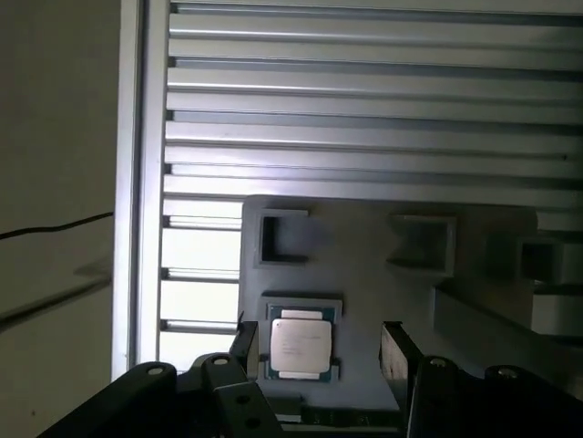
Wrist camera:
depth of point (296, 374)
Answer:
Roughly 10.0 inches.
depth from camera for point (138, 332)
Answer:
Roughly 10.9 inches.
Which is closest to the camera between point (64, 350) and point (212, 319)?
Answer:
Point (212, 319).
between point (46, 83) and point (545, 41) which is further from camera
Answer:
Point (46, 83).
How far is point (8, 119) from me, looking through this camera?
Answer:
Roughly 42.5 inches.
